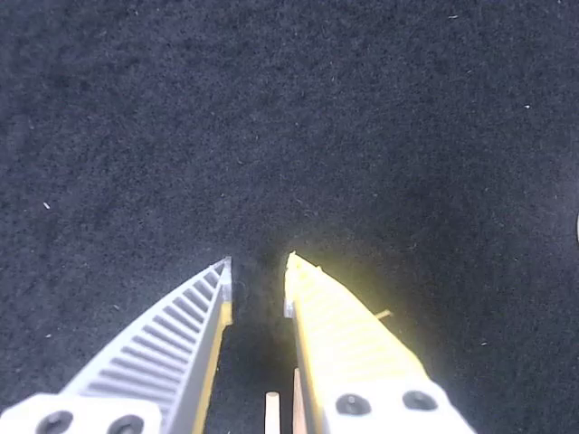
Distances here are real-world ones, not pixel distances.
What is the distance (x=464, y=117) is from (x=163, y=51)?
0.12m

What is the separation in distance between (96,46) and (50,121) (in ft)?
0.10

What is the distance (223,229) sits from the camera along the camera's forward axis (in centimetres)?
14.5

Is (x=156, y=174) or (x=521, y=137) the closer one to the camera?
(x=156, y=174)

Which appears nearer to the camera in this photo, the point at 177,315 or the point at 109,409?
the point at 109,409

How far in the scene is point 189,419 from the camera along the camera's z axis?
76mm

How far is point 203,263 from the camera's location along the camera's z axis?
0.14m

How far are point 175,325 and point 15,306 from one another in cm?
7.3

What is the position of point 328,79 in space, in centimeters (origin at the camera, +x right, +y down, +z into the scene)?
(1.9, -4.9, 15.4)

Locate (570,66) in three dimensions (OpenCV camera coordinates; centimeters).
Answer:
(12.2, -6.0, 17.1)

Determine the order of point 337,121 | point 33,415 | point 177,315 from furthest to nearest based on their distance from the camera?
point 337,121, point 177,315, point 33,415

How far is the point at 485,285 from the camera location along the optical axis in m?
0.16

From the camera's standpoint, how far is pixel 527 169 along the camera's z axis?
0.17 metres

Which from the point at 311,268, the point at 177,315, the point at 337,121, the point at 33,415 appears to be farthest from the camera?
the point at 337,121

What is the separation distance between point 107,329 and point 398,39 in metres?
0.15

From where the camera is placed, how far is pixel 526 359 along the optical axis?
0.531ft

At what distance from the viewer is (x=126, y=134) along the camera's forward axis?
141mm

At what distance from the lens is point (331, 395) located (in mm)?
73

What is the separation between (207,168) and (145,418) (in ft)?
0.31

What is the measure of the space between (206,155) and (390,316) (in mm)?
89

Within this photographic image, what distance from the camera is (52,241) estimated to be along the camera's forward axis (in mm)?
136

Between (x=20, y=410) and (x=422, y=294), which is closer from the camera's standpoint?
(x=20, y=410)

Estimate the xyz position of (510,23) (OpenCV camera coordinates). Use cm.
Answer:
(9.4, -7.6, 16.7)
